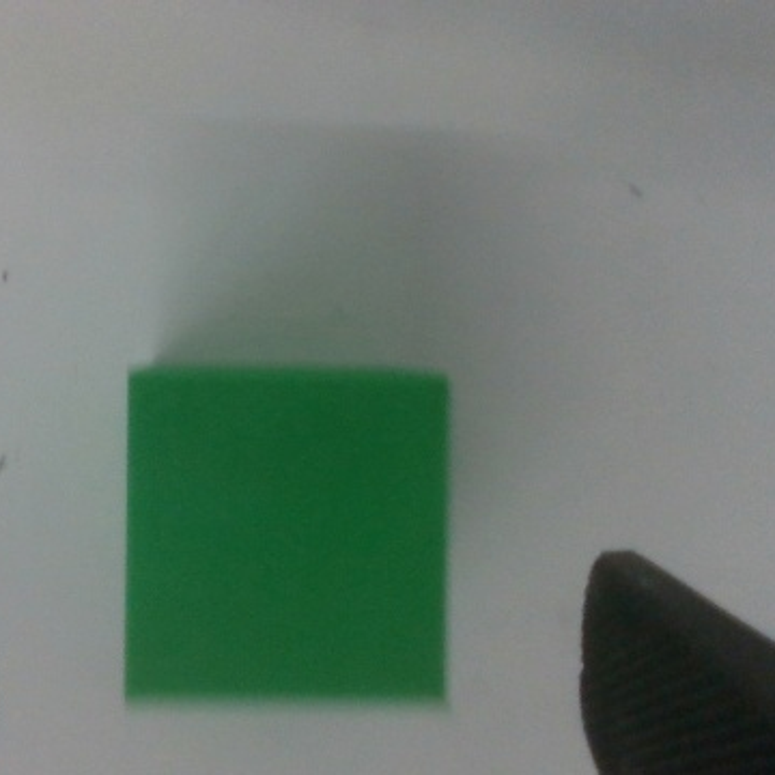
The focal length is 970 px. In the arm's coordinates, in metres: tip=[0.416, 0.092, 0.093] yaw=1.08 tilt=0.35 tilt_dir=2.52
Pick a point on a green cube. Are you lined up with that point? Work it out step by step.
Green cube: at (285, 550)
Going straight down, the gripper lands at: (274, 569)
Offset right in the picture ≈ 0.002 m
Offset up in the picture ≈ 0.003 m
Picture right, in the arm's axes = (cos(yaw), sin(yaw)) = (cos(1.08), sin(1.08)) = (0.471, 0.882)
Picture up, in the arm's axes = (-sin(yaw), cos(yaw)) = (-0.882, 0.471)
Move = offset right × picture right + offset up × picture up = 0.002 × (0.471, 0.882) + 0.003 × (-0.882, 0.471) = (-0.002, 0.003) m
Goal = tip + move = (0.416, 0.092) + (-0.002, 0.003) = (0.414, 0.095) m
Length of the move = √((-0.002)² + 0.003²) = 0.004 m
Lined up (within 0.02 m)? 0.004 < 0.02, so yes
